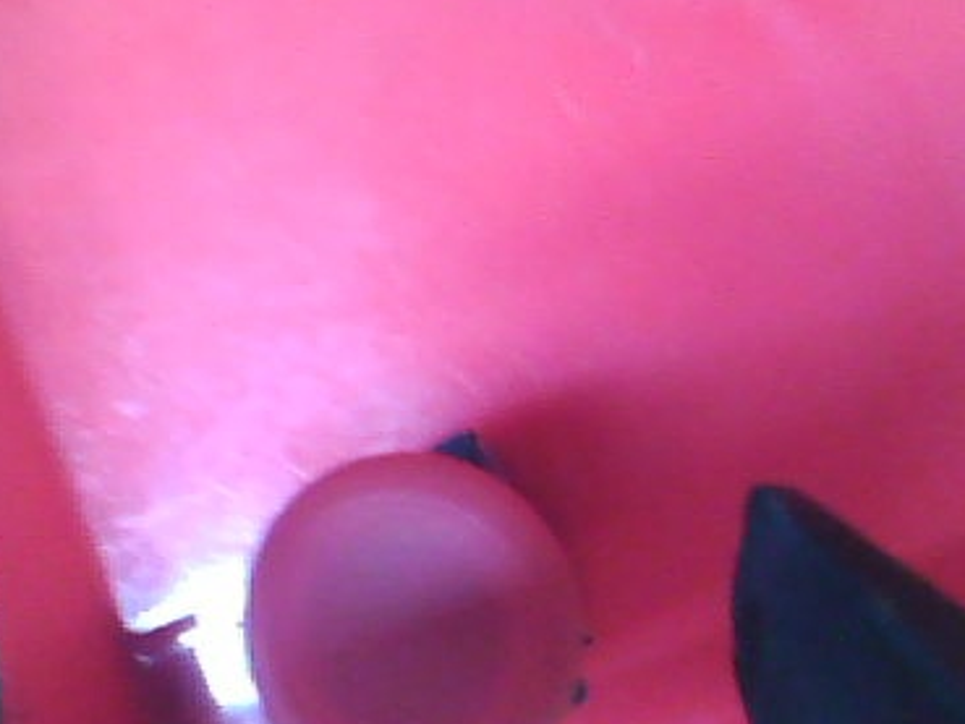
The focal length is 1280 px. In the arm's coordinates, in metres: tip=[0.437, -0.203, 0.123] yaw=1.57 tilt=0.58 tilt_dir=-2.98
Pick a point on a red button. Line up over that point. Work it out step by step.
Red button: at (414, 628)
Where the gripper would land: (404, 595)
Error right in the image ≈ 0.001 m
Error up in the image ≈ -0.003 m
Image right, in the arm's axes = (cos(yaw), sin(yaw)) = (cos(1.57), sin(1.57)) = (0.001, 1.000)
Image up, in the arm's axes = (-sin(yaw), cos(yaw)) = (-1.000, 0.001)
Move = error right * image right + error up * image up = 0.001 * (0.001, 1.000) + (-0.003) * (-1.000, 0.001) = (0.003, 0.001) m
New position = tip + move = (0.437, -0.203) + (0.003, 0.001) = (0.440, -0.202) m
Length of the move = sqrt(0.003^2 + 0.001^2) = 0.003 m
Already lined up (within 0.02 m)? 0.003 < 0.02, so yes
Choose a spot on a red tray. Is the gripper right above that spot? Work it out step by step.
Red tray: at (621, 50)
Where the gripper would land: (404, 595)
Error right in the image ≈ 0.034 m
Error up in the image ≈ 0.087 m
Image right, in the arm's axes = (cos(yaw), sin(yaw)) = (cos(1.57), sin(1.57)) = (0.001, 1.000)
Image up, in the arm's axes = (-sin(yaw), cos(yaw)) = (-1.000, 0.001)
Move = error right * image right + error up * image up = 0.034 * (0.001, 1.000) + 0.087 * (-1.000, 0.001) = (-0.087, 0.034) m
New position = tip + move = (0.437, -0.203) + (-0.087, 0.034) = (0.350, -0.169) m
Length of the move = sqrt((-0.087)^2 + 0.034^2) = 0.093 m
Lined up (within 0.02 m)? 0.093 >= 0.02, so no
